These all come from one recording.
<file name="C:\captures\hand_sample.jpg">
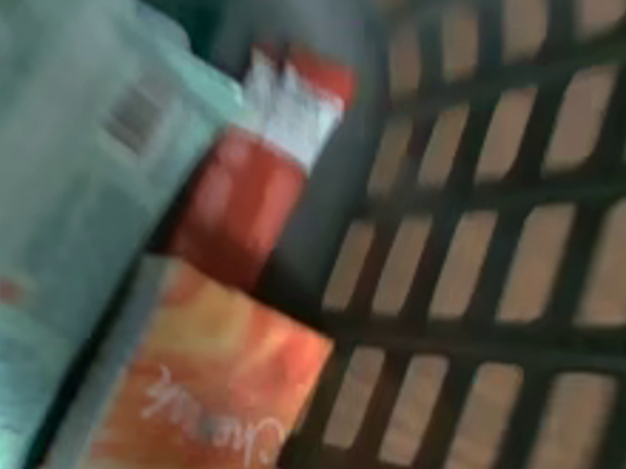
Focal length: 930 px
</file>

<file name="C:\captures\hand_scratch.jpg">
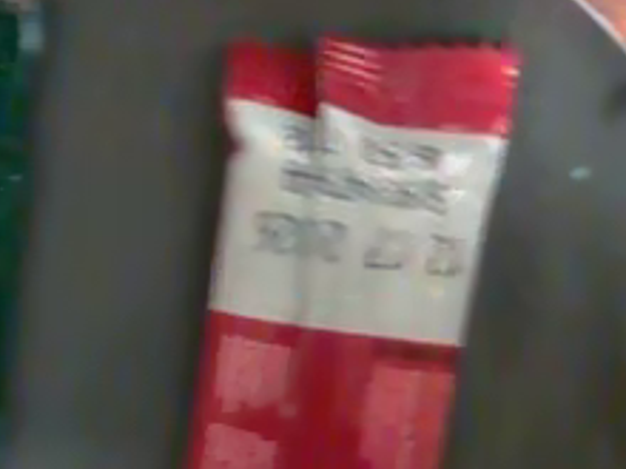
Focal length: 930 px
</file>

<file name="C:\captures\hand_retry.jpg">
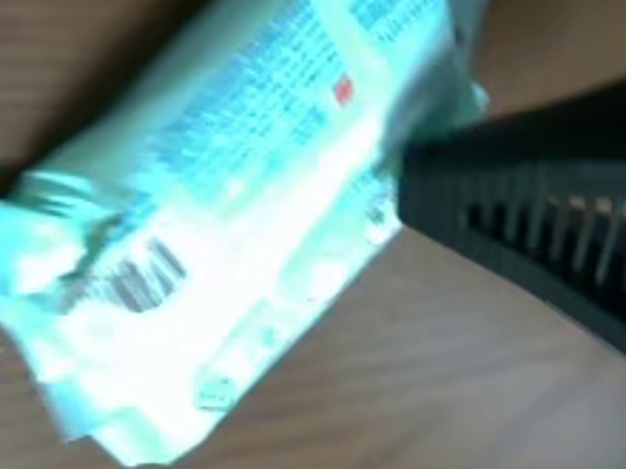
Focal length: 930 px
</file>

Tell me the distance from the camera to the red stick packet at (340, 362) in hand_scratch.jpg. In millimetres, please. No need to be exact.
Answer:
Maybe 112mm.
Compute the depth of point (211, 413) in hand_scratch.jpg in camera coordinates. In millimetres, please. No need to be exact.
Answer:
Somewhere near 109mm.
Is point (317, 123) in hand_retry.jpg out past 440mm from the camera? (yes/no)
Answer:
no
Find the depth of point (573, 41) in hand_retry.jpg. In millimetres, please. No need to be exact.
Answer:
Around 285mm.
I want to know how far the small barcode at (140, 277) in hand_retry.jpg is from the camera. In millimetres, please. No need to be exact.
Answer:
The camera is 169mm from the small barcode at (140, 277) in hand_retry.jpg.
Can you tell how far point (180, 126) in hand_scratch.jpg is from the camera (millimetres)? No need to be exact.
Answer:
About 111mm from the camera.
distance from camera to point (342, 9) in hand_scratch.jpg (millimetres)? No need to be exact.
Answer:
The camera is 115mm from point (342, 9) in hand_scratch.jpg.
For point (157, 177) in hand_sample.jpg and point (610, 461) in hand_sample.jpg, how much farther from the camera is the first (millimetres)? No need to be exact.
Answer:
Approximately 67mm.
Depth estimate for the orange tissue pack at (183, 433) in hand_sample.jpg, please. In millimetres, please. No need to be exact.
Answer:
219mm.
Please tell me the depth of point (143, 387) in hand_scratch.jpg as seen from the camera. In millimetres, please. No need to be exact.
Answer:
Close to 109mm.
